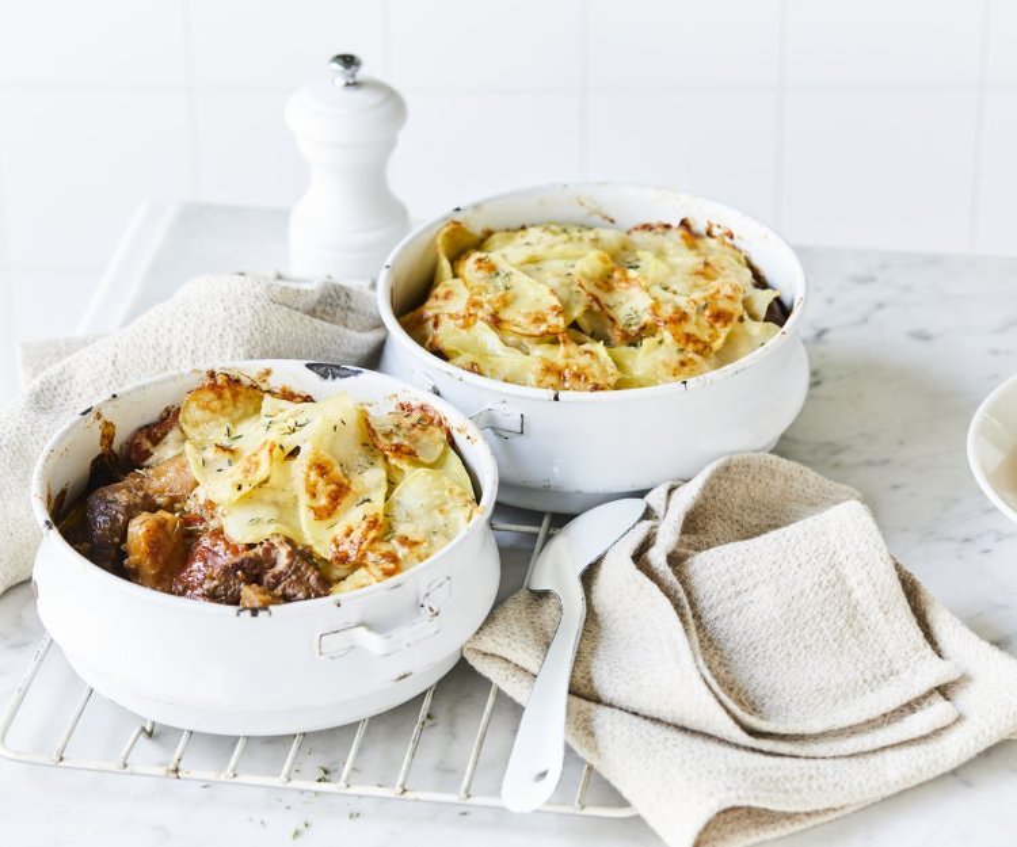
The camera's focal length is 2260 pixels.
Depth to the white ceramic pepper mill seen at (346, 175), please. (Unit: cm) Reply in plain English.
The estimated depth of the white ceramic pepper mill seen at (346, 175) from the camera is 120.0 cm.

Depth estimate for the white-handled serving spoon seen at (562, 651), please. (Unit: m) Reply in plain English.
Along the camera's viewing axis, the white-handled serving spoon seen at (562, 651) is 0.917 m out.

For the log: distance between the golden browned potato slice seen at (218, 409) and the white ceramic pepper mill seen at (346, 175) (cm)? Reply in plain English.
The distance separating the golden browned potato slice seen at (218, 409) and the white ceramic pepper mill seen at (346, 175) is roughly 25.2 cm.

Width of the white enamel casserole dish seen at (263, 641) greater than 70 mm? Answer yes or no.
Yes

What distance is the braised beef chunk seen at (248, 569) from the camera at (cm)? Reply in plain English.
From where the picture was taken, the braised beef chunk seen at (248, 569) is about 89.9 cm away.

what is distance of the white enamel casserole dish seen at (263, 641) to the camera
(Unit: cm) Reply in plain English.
In this image, the depth of the white enamel casserole dish seen at (263, 641) is roughly 86.5 cm.

